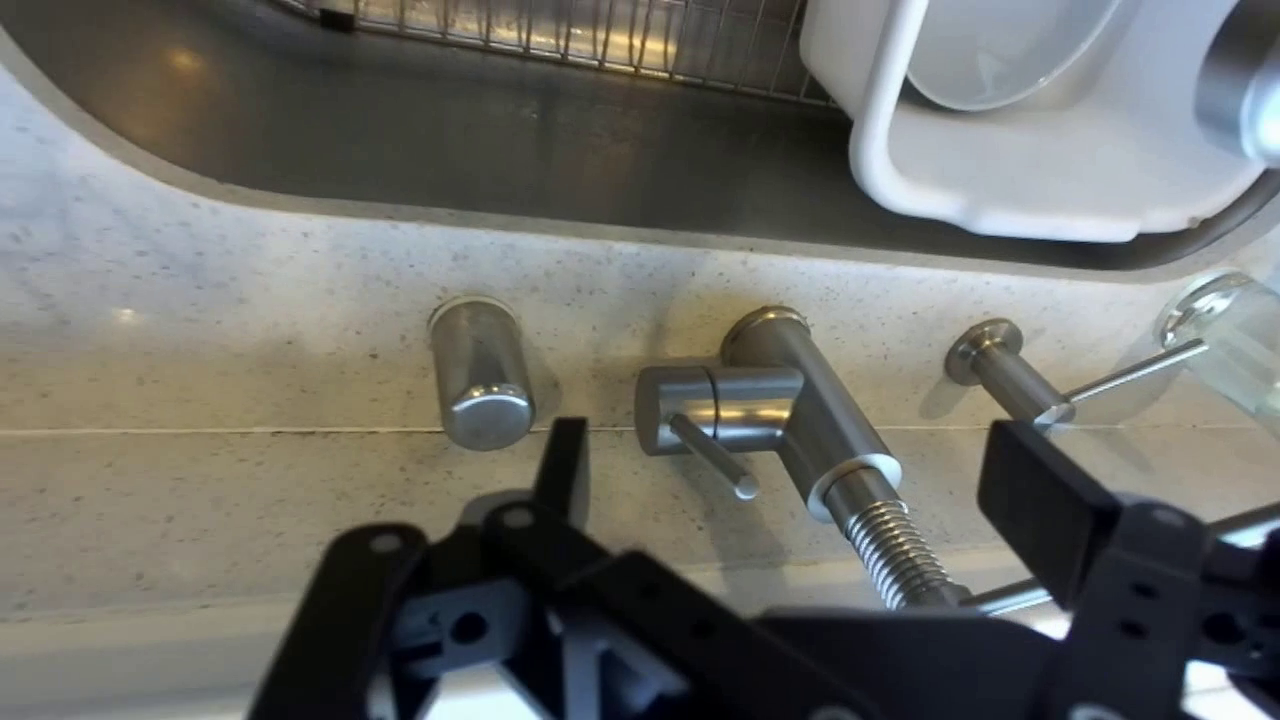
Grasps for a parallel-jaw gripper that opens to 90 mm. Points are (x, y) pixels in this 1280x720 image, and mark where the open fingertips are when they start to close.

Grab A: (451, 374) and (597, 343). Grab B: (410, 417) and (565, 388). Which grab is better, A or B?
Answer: B

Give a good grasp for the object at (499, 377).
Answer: [[413, 384], [548, 367]]

